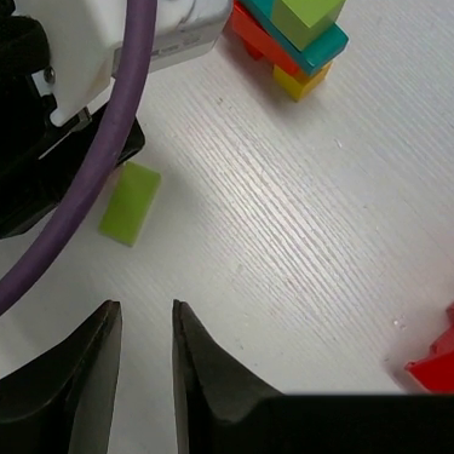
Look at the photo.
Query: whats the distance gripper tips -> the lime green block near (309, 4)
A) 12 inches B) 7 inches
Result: B
